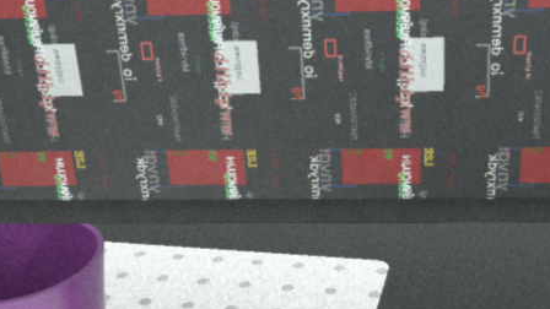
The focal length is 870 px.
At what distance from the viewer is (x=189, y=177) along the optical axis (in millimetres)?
355

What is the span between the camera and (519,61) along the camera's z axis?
317mm

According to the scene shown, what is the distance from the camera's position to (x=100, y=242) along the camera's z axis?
45.2 centimetres

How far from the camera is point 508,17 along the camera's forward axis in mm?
311

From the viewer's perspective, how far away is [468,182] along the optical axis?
13.34 inches

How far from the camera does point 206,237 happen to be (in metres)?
0.671
